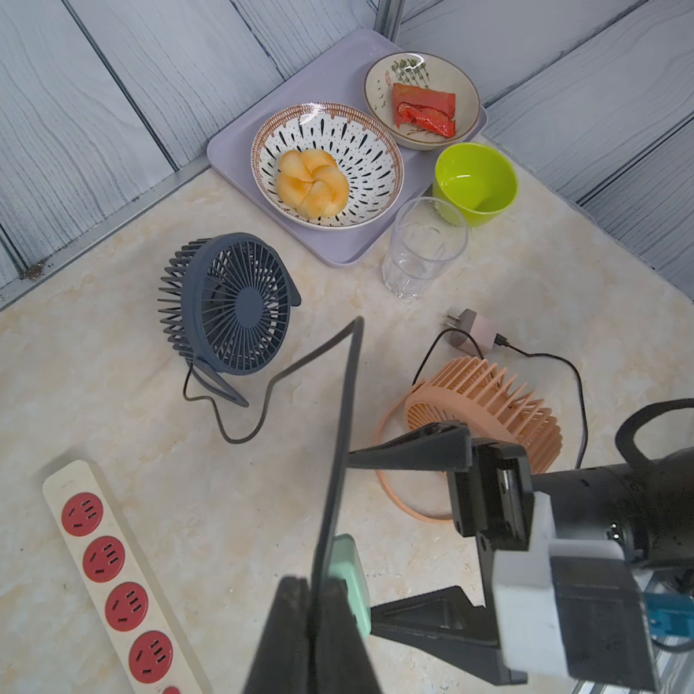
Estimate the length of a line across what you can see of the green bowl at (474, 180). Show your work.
Actual span ≈ 11.3 cm
Opposite edges: (441, 152), (508, 207)
Apparent span = √((508 - 441)² + (207 - 152)²) = 87 px
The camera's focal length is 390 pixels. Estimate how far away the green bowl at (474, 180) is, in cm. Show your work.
Depth = focal length × actual span / apparent span = 390 × 11.3 / 87 = 50.7 cm
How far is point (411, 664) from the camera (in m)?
0.37
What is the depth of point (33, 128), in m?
0.39
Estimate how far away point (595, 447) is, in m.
0.46
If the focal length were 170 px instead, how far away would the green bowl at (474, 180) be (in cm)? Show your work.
Depth = focal length × actual span / apparent span = 170 × 11.3 / 87 = 22.1 cm
